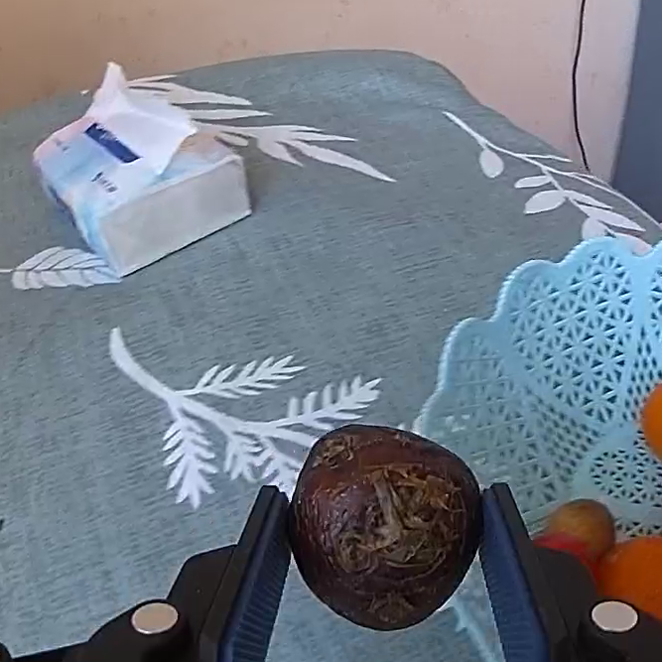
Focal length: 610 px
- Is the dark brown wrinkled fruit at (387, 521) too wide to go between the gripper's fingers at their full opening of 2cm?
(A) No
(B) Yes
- (B)
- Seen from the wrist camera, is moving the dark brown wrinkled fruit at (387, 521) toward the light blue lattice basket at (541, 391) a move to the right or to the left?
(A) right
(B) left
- (A)
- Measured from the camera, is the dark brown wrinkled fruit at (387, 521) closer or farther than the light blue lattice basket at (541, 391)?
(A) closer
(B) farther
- (A)
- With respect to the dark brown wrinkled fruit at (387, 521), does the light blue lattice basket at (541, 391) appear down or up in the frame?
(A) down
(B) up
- (B)
